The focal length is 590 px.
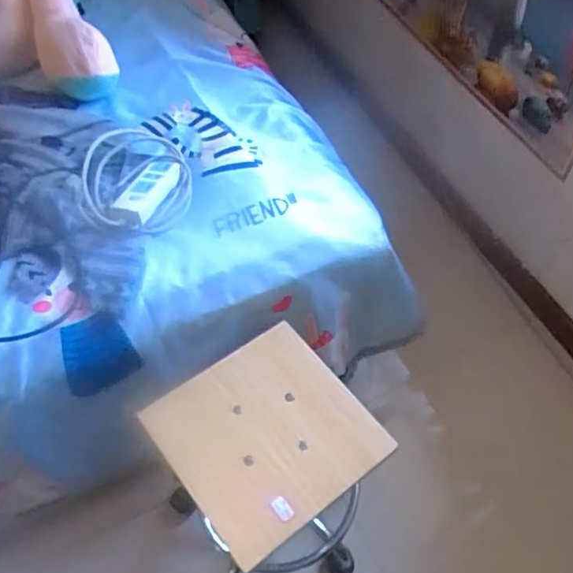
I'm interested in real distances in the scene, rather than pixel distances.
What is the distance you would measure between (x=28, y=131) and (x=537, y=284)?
124.6 centimetres

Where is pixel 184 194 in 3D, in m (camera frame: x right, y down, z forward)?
(-0.175, -0.163, 1.083)

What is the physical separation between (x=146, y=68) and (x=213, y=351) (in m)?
0.627

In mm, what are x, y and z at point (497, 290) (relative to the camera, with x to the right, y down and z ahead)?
(628, 14, 1677)

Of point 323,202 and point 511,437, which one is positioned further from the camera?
point 511,437

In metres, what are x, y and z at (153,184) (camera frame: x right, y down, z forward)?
(-0.226, -0.178, 1.067)

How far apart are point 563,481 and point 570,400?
0.313m

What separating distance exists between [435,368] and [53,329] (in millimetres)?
1333

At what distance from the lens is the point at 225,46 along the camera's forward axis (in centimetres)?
137.7

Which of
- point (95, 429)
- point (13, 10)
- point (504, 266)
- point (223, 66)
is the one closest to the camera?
point (95, 429)

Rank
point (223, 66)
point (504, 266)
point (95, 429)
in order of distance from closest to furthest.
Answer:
point (95, 429) → point (223, 66) → point (504, 266)

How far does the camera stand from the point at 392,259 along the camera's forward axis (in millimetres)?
1059

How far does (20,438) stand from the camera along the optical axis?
3.219ft

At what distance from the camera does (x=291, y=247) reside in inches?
40.34

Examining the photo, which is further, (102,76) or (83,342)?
(102,76)

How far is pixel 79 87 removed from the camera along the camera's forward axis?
3.968 ft

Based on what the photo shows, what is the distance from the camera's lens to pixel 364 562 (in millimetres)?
1146

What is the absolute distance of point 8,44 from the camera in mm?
1204

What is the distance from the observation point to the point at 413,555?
2131 mm

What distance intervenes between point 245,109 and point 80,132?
335 mm

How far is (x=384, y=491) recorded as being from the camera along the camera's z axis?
2134 millimetres

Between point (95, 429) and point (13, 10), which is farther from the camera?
point (13, 10)

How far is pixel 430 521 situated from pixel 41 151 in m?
1.741
